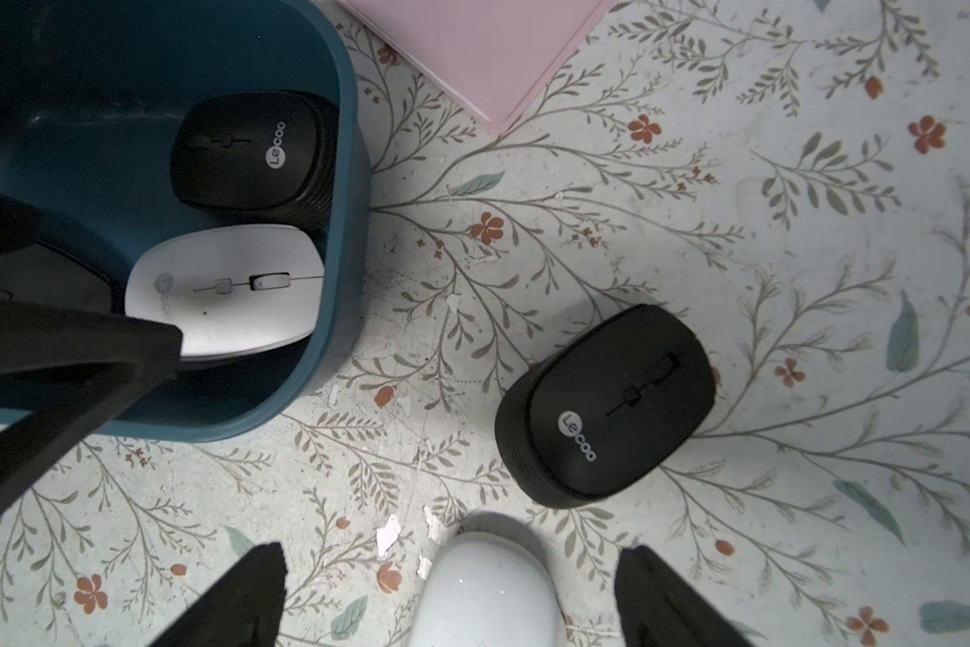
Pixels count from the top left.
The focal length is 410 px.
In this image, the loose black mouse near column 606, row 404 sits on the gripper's right.
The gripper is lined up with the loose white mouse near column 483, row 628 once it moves 0.4 inches to the right and 3.4 inches down.
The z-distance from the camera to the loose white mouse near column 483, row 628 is 6.5 inches.
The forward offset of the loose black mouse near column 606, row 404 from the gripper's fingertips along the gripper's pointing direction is 3.0 inches.
